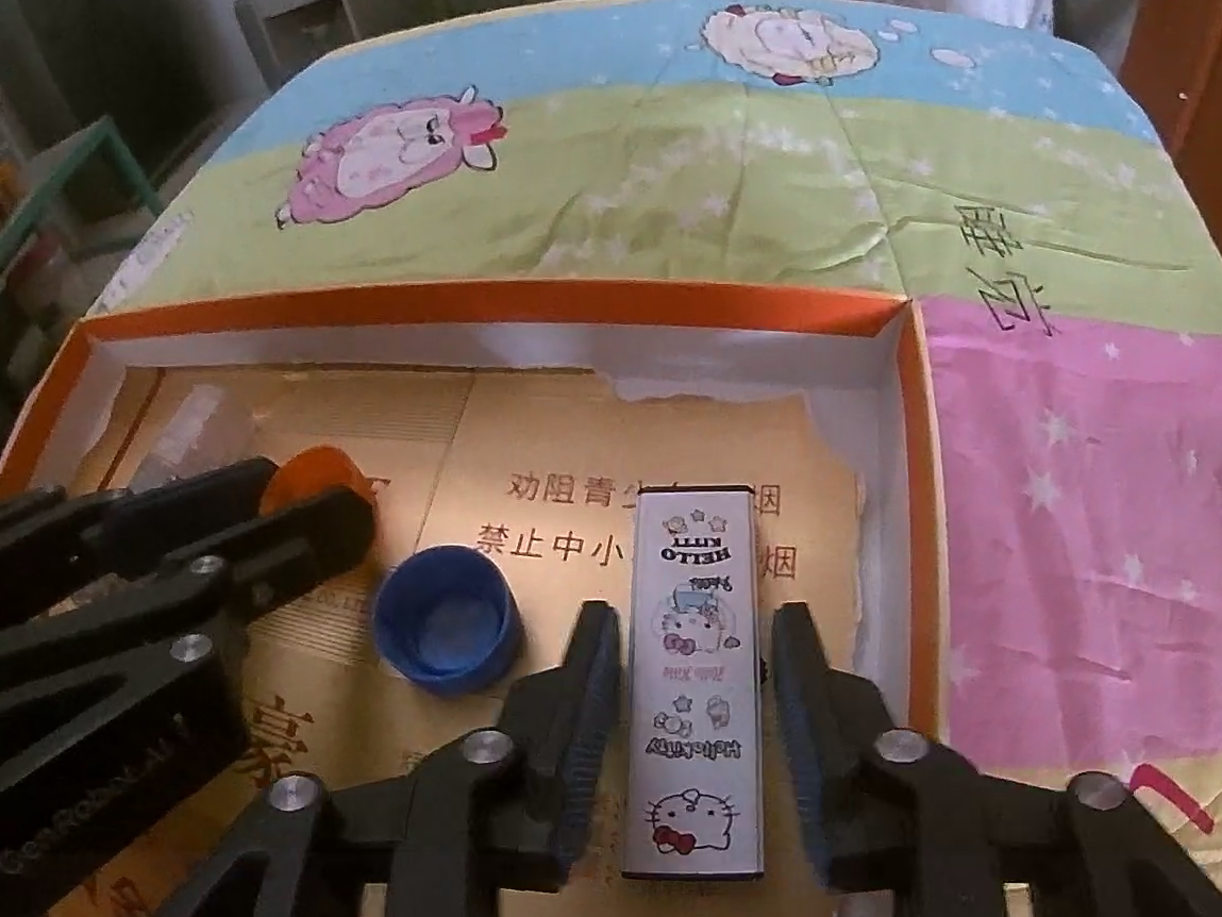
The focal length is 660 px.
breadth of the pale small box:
24 mm.
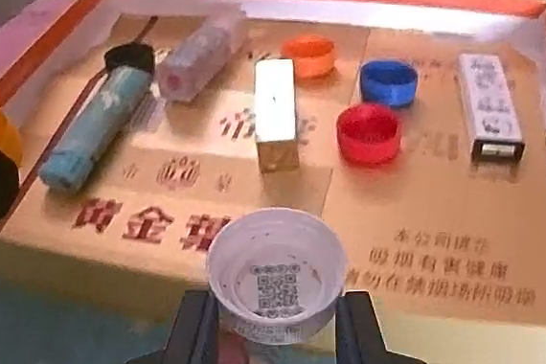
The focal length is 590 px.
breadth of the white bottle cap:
29 mm.
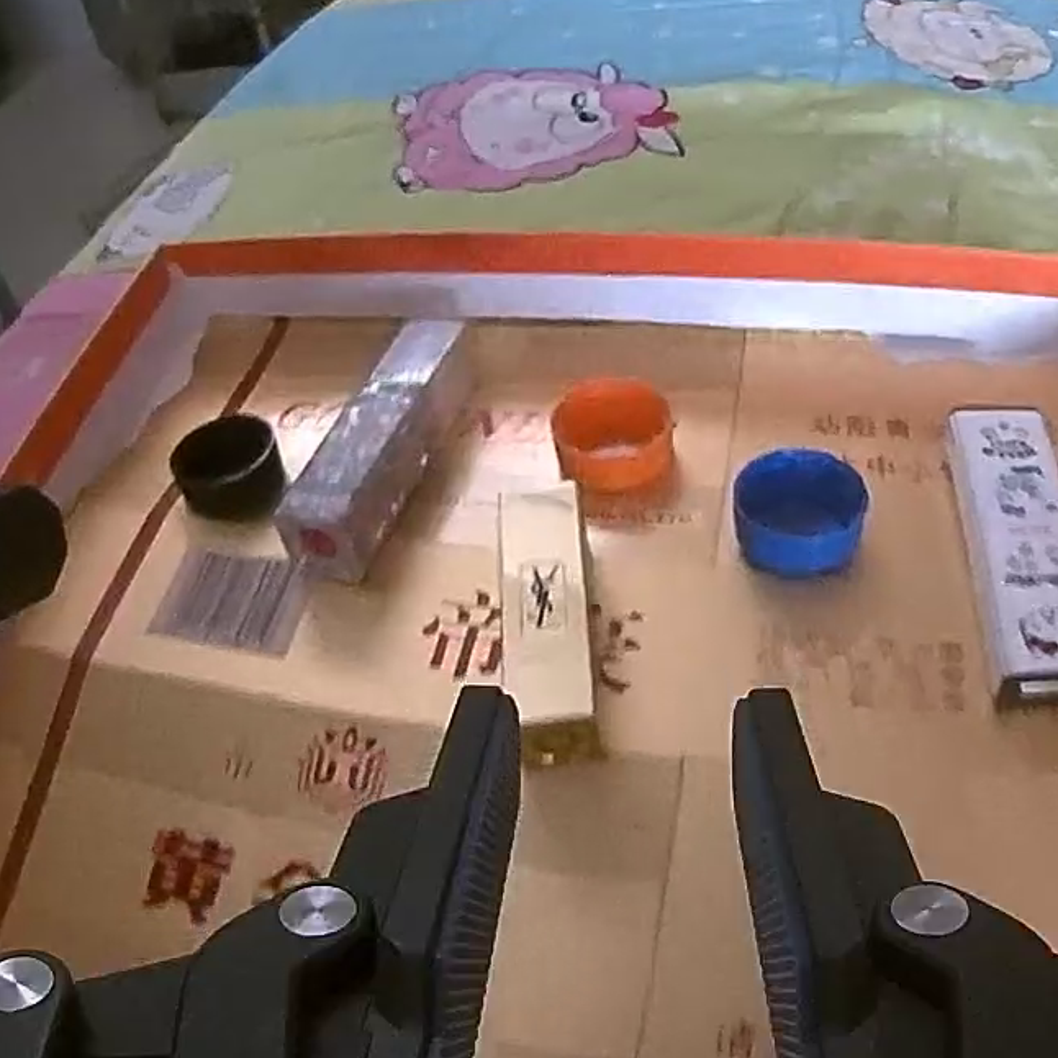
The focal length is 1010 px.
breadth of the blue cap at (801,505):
30 mm.
